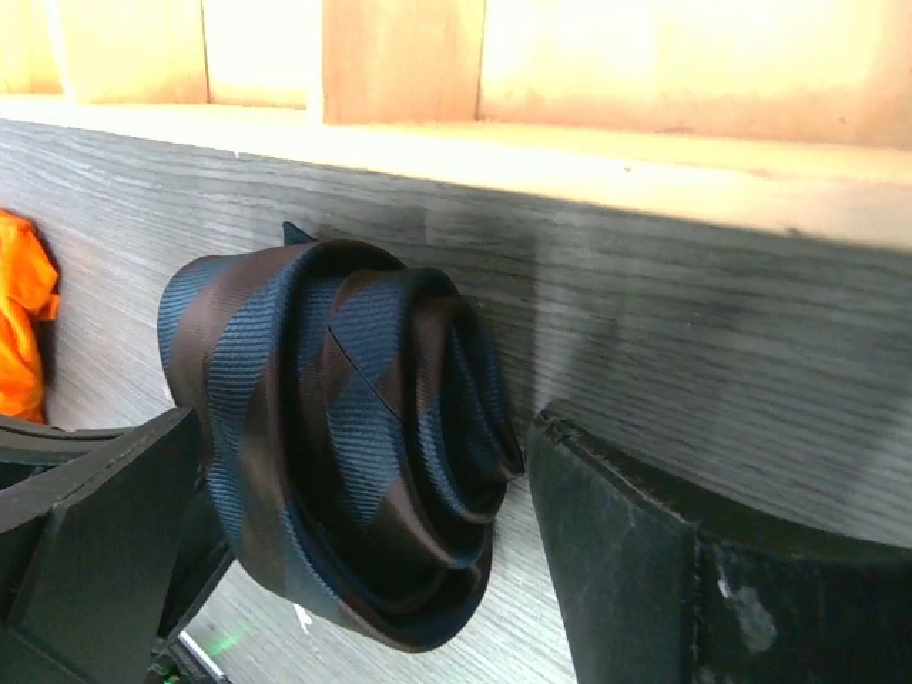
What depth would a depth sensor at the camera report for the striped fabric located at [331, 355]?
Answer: 12.9 cm
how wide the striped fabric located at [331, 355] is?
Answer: 7.6 cm
